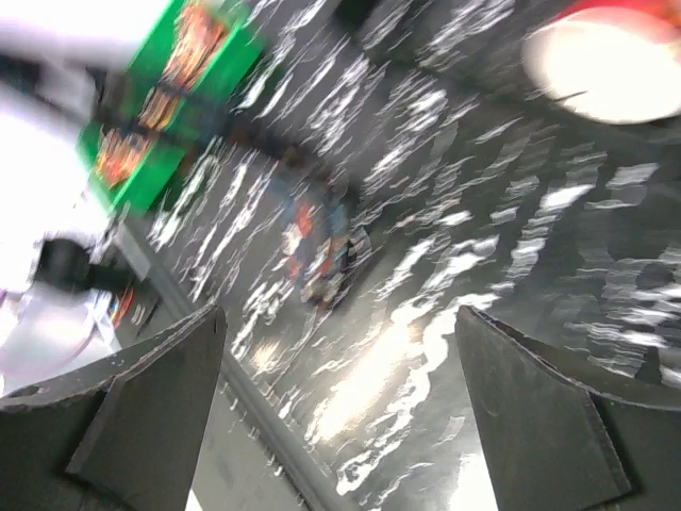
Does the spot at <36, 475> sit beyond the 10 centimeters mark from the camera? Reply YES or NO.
NO.

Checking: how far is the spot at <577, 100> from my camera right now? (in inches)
~14.8 inches.

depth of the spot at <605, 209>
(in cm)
~36.2 centimeters.

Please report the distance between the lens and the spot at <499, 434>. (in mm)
~109 millimeters.

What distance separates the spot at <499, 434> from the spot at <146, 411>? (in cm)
~8.7 centimeters.

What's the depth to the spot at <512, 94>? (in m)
~0.435 meters.

